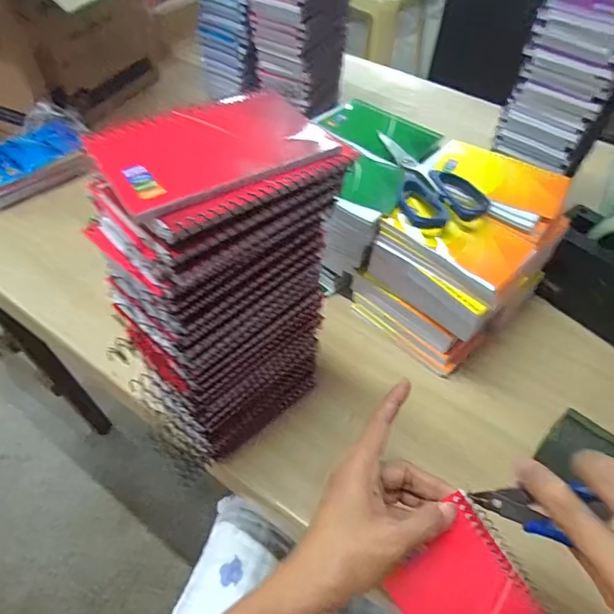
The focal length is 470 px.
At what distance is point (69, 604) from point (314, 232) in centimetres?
133.8

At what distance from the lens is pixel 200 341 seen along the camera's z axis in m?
0.300

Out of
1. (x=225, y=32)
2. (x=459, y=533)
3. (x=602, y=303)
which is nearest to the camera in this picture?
(x=459, y=533)

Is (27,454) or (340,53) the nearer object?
(340,53)

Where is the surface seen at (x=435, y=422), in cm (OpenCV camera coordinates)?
(12.5, 11.3, 46.1)

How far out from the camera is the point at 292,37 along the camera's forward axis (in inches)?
27.11

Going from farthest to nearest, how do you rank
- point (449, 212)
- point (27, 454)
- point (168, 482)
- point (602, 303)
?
point (27, 454) > point (168, 482) > point (602, 303) > point (449, 212)

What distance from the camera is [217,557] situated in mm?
543

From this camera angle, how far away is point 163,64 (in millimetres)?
967

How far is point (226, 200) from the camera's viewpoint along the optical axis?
251 millimetres

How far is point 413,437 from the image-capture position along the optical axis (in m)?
0.460

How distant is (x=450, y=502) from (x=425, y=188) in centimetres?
29.4

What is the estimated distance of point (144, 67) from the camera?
36.47 inches

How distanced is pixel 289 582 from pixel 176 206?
22.4 cm

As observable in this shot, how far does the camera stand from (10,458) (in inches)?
57.06

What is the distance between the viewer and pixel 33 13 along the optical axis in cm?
67.3

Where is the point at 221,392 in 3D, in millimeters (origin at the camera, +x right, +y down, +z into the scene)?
(-66, 66, 366)

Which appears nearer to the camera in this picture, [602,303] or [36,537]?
[602,303]

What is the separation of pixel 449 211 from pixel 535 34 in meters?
0.219

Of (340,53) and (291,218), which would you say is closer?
(291,218)

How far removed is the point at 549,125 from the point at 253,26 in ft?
1.480

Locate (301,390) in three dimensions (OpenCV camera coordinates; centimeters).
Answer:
(-0.5, 8.4, 47.7)

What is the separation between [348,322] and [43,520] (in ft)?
4.129
